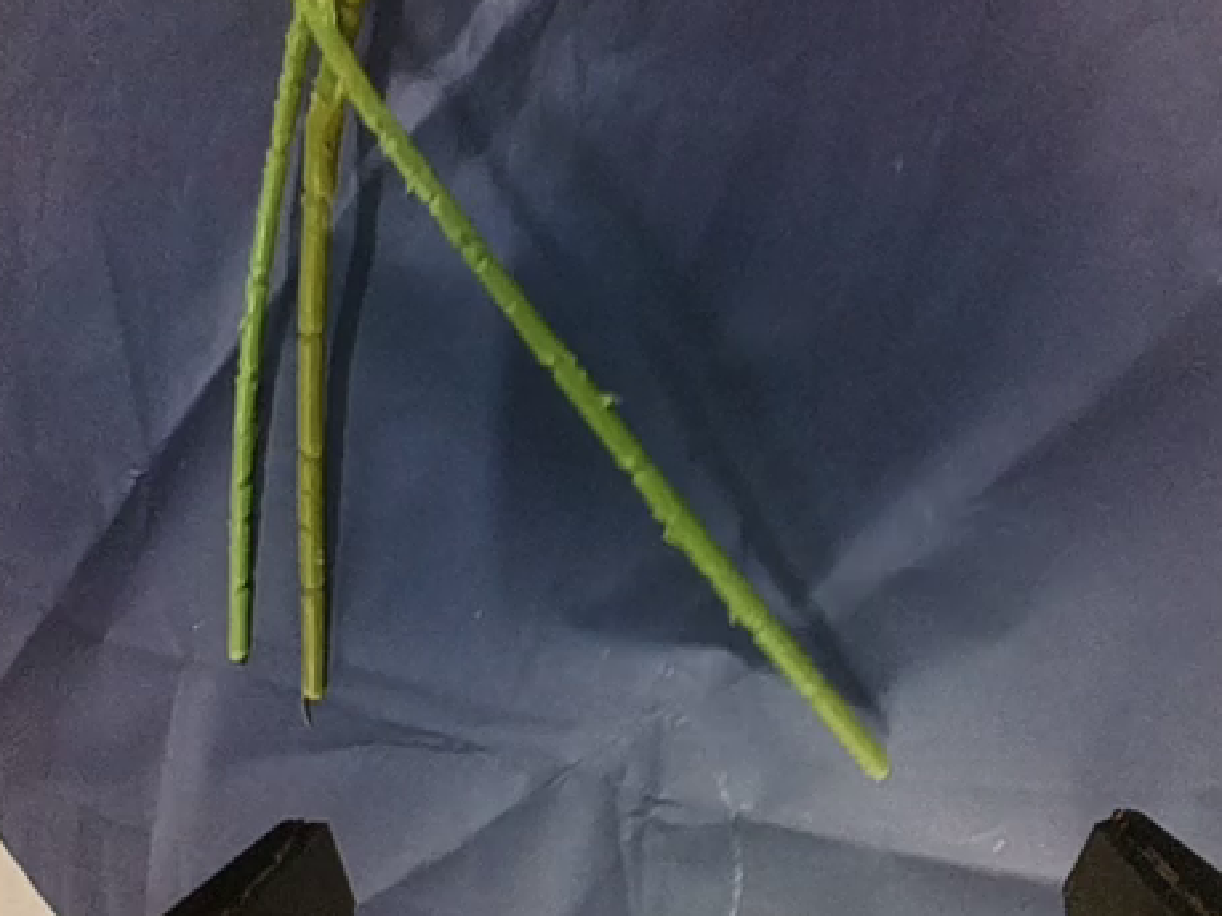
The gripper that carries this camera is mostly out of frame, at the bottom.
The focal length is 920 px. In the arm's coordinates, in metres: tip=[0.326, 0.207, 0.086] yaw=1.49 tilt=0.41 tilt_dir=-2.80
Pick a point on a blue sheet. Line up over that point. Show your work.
Blue sheet: at (1074, 312)
Going straight down, the gripper lands at: (796, 635)
Error right in the image ≈ 0.052 m
Error up in the image ≈ 0.064 m
Image right, in the arm's axes = (cos(yaw), sin(yaw)) = (cos(1.49), sin(1.49)) = (0.081, 0.997)
Image up, in the arm's axes = (-sin(yaw), cos(yaw)) = (-0.997, 0.081)
Move = error right × image right + error up × image up = 0.052 × (0.081, 0.997) + 0.064 × (-0.997, 0.081) = (-0.060, 0.057) m
Goal = tip + move = (0.326, 0.207) + (-0.060, 0.057) = (0.266, 0.264) m
Distance to move = √((-0.060)² + 0.057²) = 0.083 m
Lined up already (within 0.02 m)? 0.083 ≥ 0.02, so no
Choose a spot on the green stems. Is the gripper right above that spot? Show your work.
Green stems: at (560, 366)
Going straight down, the gripper lands at: (796, 635)
Error right in the image ≈ -0.048 m
Error up in the image ≈ 0.054 m
Image right, in the arm's axes = (cos(yaw), sin(yaw)) = (cos(1.49), sin(1.49)) = (0.081, 0.997)
Image up, in the arm's axes = (-sin(yaw), cos(yaw)) = (-0.997, 0.081)
Move = error right × image right + error up × image up = -0.048 × (0.081, 0.997) + 0.054 × (-0.997, 0.081) = (-0.058, -0.043) m
Goal = tip + move = (0.326, 0.207) + (-0.058, -0.043) = (0.268, 0.164) m
Distance to move = √((-0.058)² + (-0.043)²) = 0.072 m
Lined up (within 0.02 m)? 0.072 ≥ 0.02, so no
